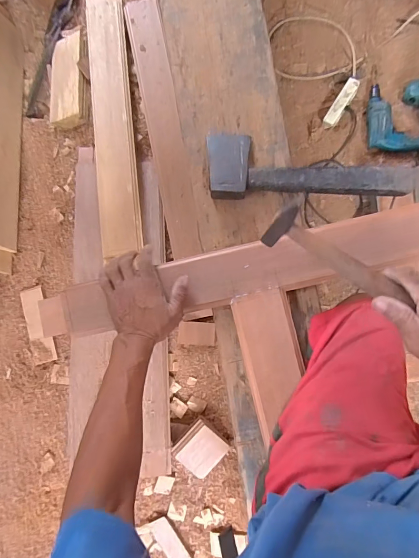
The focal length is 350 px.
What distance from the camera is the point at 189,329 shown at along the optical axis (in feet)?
2.479

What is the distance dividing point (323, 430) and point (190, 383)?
0.332 metres

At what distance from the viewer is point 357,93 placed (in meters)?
1.187

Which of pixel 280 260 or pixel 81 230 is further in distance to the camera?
pixel 81 230

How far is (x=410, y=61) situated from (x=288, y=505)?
4.582 ft

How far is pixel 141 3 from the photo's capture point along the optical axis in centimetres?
81.6

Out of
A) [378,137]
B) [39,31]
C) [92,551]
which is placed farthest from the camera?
[378,137]

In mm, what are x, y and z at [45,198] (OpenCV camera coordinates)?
(-384, -188, 811)

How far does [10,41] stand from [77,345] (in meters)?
0.786

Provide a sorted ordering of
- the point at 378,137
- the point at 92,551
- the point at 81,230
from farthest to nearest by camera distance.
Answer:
1. the point at 378,137
2. the point at 81,230
3. the point at 92,551

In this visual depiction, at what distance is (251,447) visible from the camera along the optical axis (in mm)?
580

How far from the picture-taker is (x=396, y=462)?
1.433ft

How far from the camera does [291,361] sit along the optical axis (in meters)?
0.547

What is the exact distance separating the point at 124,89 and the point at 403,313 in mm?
740

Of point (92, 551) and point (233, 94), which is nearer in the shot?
point (92, 551)

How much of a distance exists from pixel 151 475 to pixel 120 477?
34.8 cm

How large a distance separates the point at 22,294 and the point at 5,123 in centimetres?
40.1

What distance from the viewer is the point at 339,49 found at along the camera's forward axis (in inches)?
47.01

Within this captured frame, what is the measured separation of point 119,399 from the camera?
0.440 metres

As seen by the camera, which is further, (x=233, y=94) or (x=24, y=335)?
(x=24, y=335)

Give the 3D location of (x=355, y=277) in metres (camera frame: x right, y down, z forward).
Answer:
(0.171, -0.001, 0.417)

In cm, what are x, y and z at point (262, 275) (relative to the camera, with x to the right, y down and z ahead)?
(8.3, -0.6, 55.8)

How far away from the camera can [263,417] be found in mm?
545
